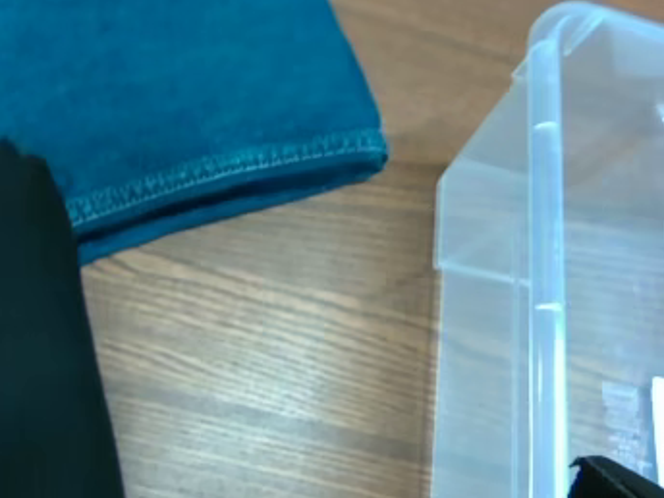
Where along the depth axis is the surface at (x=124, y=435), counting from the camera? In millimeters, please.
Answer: 303 millimeters.
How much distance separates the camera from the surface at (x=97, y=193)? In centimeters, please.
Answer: 29.6 centimeters.
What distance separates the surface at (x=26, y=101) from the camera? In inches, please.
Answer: 11.8 inches.
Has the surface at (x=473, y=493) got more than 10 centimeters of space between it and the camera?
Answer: Yes.
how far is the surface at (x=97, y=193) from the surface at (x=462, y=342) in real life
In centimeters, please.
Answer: 20.0 centimeters.
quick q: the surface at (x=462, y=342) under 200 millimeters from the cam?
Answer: No.
